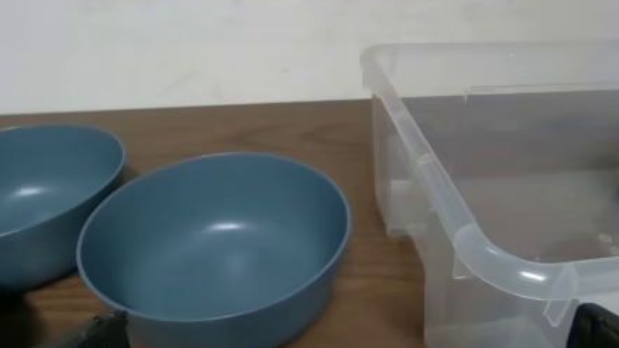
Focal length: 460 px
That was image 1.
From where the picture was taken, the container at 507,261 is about sixteen centimetres away.
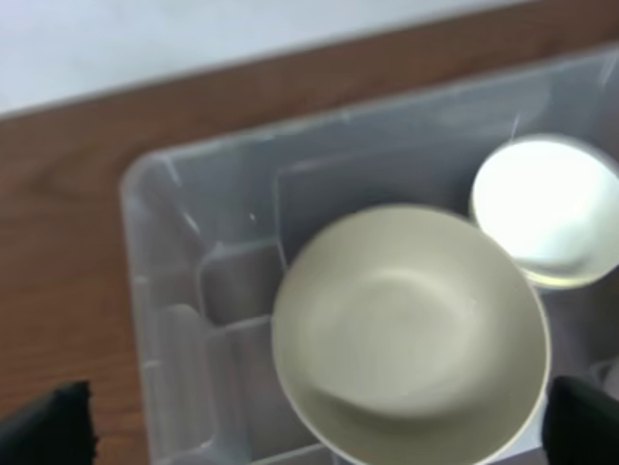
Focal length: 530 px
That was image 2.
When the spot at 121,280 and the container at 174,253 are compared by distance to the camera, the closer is the container at 174,253.
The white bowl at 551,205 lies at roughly forty centimetres from the camera.
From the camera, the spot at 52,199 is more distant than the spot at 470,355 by fourteen centimetres.
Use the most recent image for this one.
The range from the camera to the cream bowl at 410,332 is thirty-seven centimetres.
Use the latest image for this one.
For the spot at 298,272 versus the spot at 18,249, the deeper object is the spot at 18,249.
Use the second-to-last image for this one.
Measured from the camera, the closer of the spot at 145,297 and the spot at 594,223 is the spot at 145,297.
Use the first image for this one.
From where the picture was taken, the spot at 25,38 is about fifty-seven centimetres away.
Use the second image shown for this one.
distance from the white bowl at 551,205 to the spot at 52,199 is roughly forty-four centimetres
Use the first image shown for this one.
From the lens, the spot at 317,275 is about twenty-six centimetres away.
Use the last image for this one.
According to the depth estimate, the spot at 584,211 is thirty-nine centimetres from the camera.
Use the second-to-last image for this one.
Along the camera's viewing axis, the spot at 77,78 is fifty-nine centimetres out.
